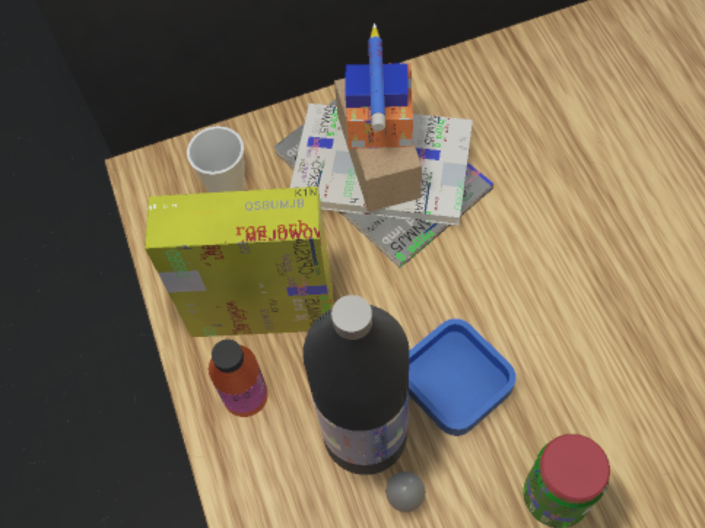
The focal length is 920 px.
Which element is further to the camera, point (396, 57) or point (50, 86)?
point (50, 86)

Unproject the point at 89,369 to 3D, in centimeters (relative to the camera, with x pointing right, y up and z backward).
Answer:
(-52.5, -21.2, -181.1)

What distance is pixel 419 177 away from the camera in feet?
3.309

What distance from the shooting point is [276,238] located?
32.55 inches

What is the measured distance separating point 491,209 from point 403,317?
172mm

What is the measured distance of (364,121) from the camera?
95.8 centimetres

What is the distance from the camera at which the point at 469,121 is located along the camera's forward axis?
1096 mm

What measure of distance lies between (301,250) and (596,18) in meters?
0.593

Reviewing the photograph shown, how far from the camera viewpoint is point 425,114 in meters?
1.143

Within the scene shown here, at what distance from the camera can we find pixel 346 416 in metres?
0.771

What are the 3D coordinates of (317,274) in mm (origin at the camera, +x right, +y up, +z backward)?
(-34, -11, -891)

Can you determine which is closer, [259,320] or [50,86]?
[259,320]

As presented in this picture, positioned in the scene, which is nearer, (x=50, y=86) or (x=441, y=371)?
(x=441, y=371)

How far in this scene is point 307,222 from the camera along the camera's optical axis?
83.3 cm

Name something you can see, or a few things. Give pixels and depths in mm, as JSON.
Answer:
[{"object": "ball", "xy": [405, 492], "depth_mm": 894}, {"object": "cup", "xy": [218, 156], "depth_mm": 1092}, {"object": "jar", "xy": [567, 480], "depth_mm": 816}, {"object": "box", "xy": [243, 260], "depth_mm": 857}]

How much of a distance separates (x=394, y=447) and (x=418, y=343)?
13.0 cm

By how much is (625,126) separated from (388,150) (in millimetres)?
317

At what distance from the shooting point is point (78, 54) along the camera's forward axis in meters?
1.170
